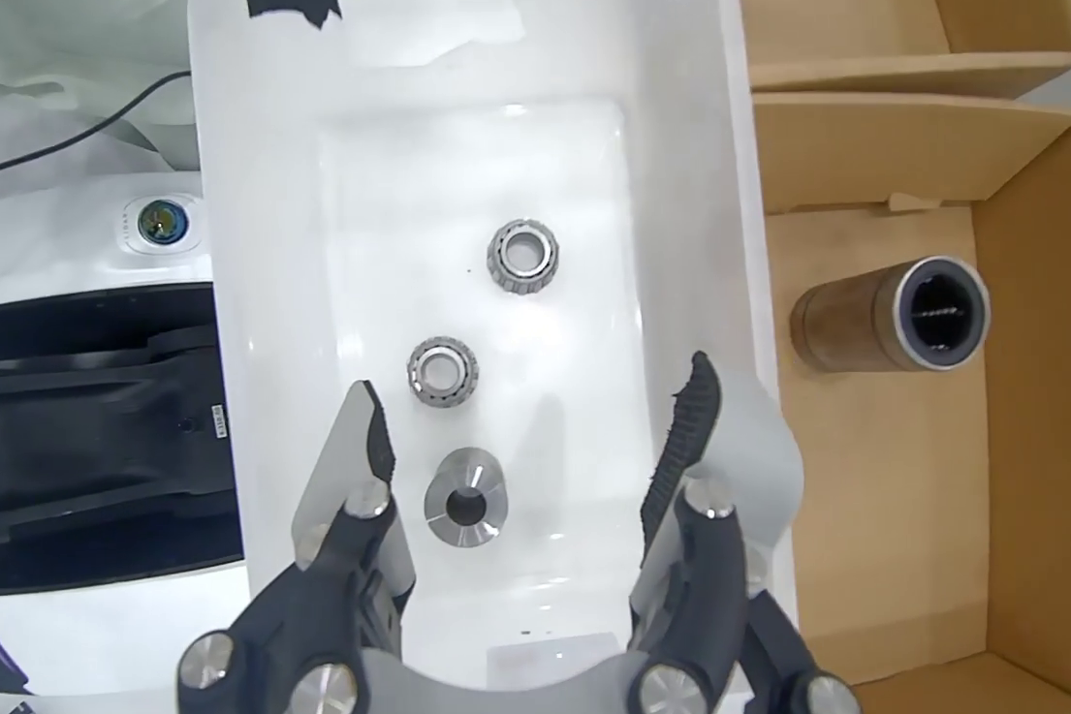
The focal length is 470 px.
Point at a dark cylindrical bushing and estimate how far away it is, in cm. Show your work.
Position in the image: (916, 315)
Endpoints: (890, 268), (891, 370)
Span in pixels = sqrt((891 - 890)**2 + (370 - 268)**2) = 102 px
Physical span ~ 4.6 cm
Depth = focal length * physical span / span in pixels = 470 * 4.6 / 102 = 21.2 cm
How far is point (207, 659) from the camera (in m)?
0.07
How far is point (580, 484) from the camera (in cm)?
25.6
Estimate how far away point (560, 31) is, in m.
0.20
